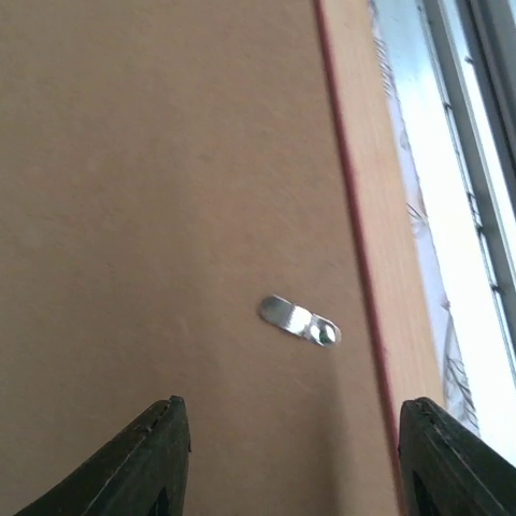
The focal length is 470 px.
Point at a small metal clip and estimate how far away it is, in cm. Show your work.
Position in the image: (283, 314)
Edges: (260, 303), (338, 339)
Size in the image = sqrt((338 - 260)^2 + (339 - 303)^2) = 86 px
Actual size: about 2.5 cm
Distance = focal length * actual size / size in the image = 470 * 2.5 / 86 = 13.7 cm
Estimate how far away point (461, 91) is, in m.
0.175
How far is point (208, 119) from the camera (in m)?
0.149
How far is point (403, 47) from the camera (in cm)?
17.4
